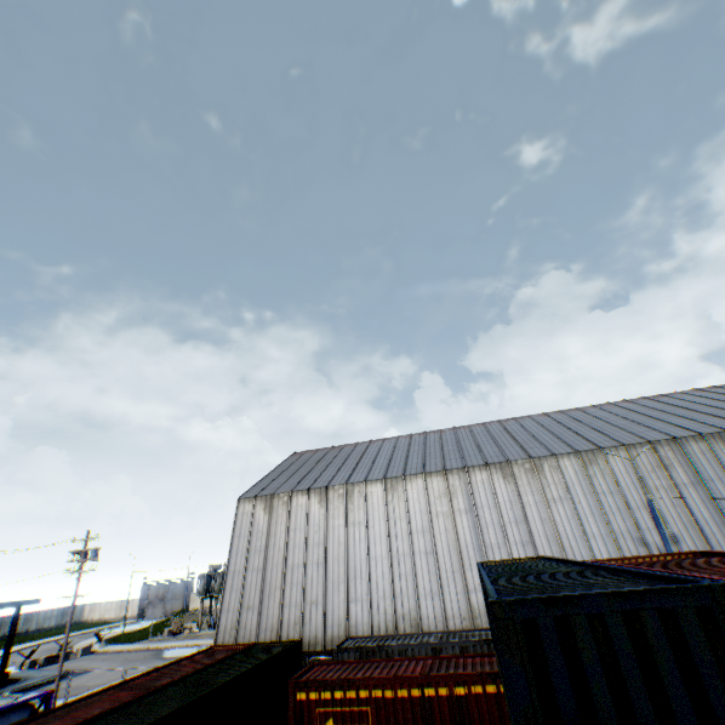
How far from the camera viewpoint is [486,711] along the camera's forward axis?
12352mm

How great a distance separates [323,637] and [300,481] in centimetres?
1088

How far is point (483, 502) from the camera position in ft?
83.7

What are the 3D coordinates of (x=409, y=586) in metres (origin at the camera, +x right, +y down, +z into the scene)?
(2.78, 13.55, 23.73)

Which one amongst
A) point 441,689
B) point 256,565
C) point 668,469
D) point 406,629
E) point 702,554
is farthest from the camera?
point 256,565

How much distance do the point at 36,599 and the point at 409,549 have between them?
32.8 m

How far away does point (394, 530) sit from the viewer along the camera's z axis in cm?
2587

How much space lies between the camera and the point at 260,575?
2633cm

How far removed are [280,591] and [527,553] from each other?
15636 millimetres

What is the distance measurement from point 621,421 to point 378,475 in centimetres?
1939

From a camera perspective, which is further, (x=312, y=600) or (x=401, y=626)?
(x=312, y=600)

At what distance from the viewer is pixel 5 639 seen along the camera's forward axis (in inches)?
2350

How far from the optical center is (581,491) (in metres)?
24.4

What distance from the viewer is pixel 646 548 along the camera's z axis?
71.9ft

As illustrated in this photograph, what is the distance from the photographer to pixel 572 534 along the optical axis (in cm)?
2321

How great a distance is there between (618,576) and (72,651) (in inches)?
2220

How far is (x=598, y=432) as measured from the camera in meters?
29.1

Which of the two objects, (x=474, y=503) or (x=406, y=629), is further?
(x=474, y=503)

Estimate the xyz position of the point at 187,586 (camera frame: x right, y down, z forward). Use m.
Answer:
(-31.30, 39.98, 69.33)

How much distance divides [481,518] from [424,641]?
9191 millimetres

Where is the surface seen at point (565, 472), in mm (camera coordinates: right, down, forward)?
(13034, 7122, 25356)

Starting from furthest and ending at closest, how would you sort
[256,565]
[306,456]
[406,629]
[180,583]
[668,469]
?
[180,583] → [306,456] → [256,565] → [668,469] → [406,629]
